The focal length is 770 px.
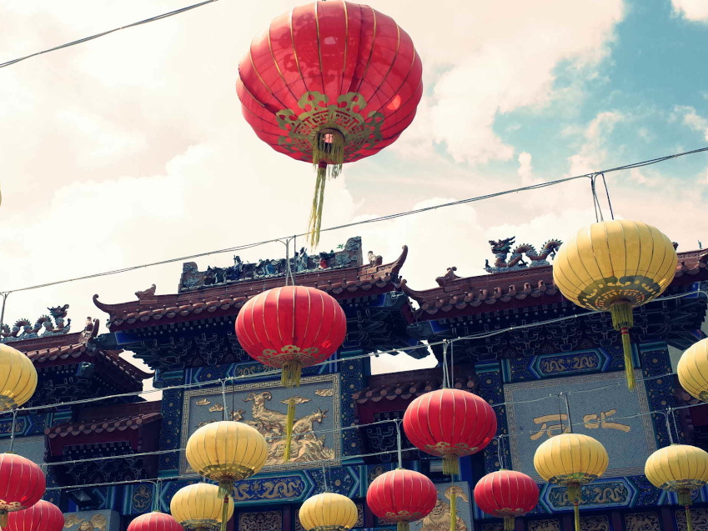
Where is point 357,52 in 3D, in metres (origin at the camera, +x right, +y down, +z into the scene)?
(0.02, -1.36, 5.03)

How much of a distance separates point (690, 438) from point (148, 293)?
9.78 metres

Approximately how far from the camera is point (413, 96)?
17.6 feet

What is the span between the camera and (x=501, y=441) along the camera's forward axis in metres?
12.6

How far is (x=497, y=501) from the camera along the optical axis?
10.4 m

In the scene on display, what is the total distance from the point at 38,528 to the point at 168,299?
5.12 meters

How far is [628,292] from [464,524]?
642 centimetres

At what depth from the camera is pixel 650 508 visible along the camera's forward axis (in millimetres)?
11754

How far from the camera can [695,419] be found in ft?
38.0

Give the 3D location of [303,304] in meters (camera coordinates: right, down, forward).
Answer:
(-0.49, 0.38, 7.49)

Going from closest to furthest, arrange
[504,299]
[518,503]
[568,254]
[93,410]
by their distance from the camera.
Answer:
[568,254], [518,503], [504,299], [93,410]

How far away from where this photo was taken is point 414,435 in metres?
9.22

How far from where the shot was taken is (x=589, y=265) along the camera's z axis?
6.70 metres

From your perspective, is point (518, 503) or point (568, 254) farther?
point (518, 503)

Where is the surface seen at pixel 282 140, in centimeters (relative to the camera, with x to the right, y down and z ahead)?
(-51, -88, 547)

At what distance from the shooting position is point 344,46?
16.4 feet

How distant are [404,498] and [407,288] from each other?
4.13 m

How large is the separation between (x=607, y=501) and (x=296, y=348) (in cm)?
676

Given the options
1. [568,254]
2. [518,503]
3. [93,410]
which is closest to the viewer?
[568,254]

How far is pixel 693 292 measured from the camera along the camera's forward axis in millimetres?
11925

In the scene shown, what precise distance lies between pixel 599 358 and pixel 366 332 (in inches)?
155

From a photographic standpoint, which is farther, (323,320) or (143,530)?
(143,530)
